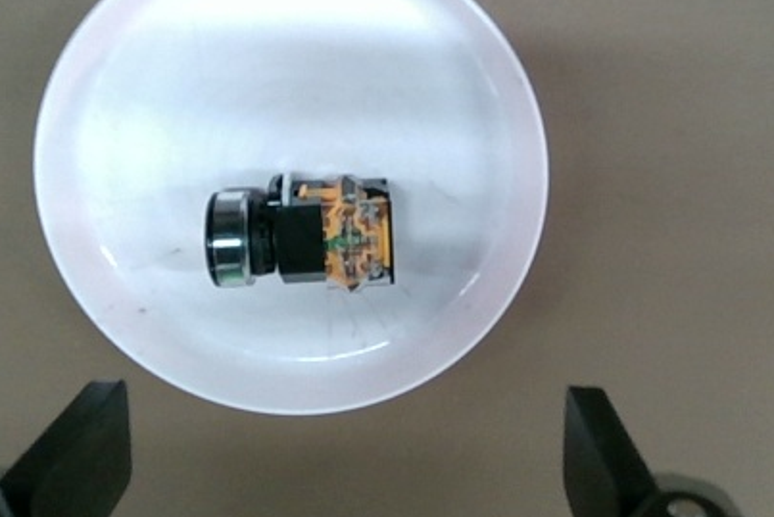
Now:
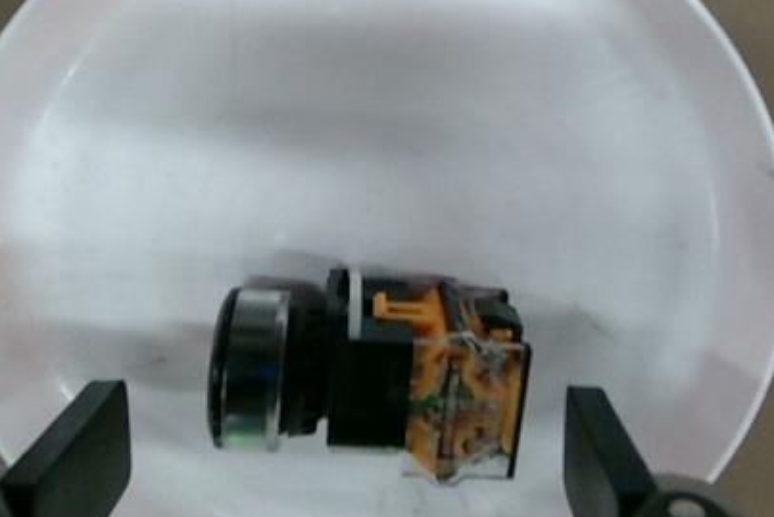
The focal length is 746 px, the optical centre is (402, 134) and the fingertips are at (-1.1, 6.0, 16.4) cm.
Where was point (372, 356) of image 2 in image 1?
[297, 215]
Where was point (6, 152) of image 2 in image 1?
[68, 130]
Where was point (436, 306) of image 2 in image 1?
[338, 188]
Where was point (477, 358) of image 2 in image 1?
[360, 210]
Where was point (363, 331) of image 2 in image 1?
[291, 202]
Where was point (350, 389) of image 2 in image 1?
[287, 237]
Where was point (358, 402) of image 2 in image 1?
[293, 245]
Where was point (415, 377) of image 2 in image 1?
[326, 226]
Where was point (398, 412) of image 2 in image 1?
[319, 249]
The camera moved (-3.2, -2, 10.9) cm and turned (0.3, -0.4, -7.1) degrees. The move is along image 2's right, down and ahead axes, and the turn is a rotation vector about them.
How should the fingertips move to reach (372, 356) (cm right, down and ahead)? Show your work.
In image 1: (297, 215)
Lens distortion: small
With the camera's turn undone = (297, 215) rotated by (-0.3, 0.4, 7.1) degrees = (293, 206)
Disparity in y = 206 - 356 = -150 px
Pixels from centre = 206 - 134 = 72 px
Depth = (focal length * move down - pixels from centre * move ahead) / disparity = (746 * (-2) - 72 * 10.9) / (-150) = (-1492 - 784.8) / (-150) = -2276.8 / (-150) = 15.2 cm
Right of the camera = (x - centre x) * depth / focal length = (372 - 402) * 15.2 / 746 = -0.6 cm
Down from the camera = (y - centre y) * depth / focal length = (356 - 134) * 15.2 / 746 = 4.5 cm
Offset = (right, down, depth) - fingertips = (-0.6, 4.5, 15.2) - (-1.1, 6.0, 16.4) = (0.5, -1.5, -1.2) cm
Is that point where the fingertips would close? maybe
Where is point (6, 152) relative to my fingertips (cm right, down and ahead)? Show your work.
In image 1: (68, 130)
Lens distortion: small
With the camera's turn undone = (68, 130) rotated by (-0.3, 0.4, 7.1) degrees = (77, 93)
Disparity in x = 77 - 6 = 71 px
Pixels from centre = 77 - 402 = -325 px
Depth = (focal length * move right - pixels from centre * move ahead) / disparity = (746 * (-3.2) - (-325) * 10.9) / 71 = (-2387.2 - (-3542.5)) / 71 = 1155.3 / 71 = 16.3 cm
Right of the camera = (x - centre x) * depth / focal length = (6 - 402) * 16.3 / 746 = -8.7 cm
Down from the camera = (y - centre y) * depth / focal length = (152 - 134) * 16.3 / 746 = 0.4 cm
Offset = (right, down, depth) - fingertips = (-8.7, 0.4, 16.3) - (-1.1, 6.0, 16.4) = (-7.6, -5.6, -0.1) cm
Is that point where the fingertips would close? no
